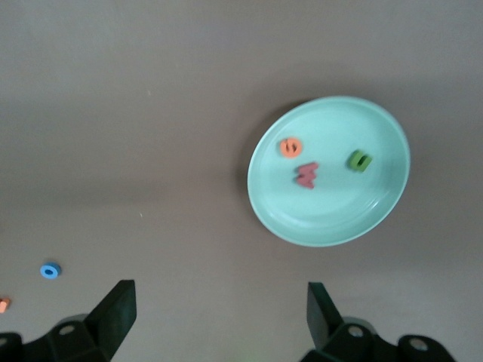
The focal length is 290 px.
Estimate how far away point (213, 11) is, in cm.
30.4
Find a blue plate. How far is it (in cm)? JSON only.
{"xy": [348, 201], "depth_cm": 39.8}
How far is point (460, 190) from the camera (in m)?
0.400
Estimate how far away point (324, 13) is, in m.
0.307
